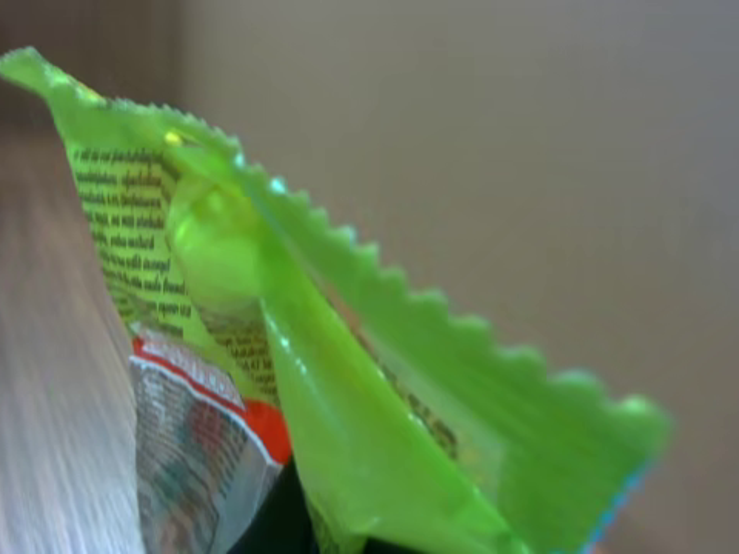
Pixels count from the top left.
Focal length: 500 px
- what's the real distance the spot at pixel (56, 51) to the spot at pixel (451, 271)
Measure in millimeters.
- About 581 millimeters
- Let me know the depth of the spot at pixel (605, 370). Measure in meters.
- About 0.235 meters
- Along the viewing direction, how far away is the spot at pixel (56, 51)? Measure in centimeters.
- About 58.5 centimeters
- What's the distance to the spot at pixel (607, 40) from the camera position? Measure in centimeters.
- About 21.3 centimeters
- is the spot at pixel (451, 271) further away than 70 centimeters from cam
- No
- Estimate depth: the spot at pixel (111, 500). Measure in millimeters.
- About 215 millimeters
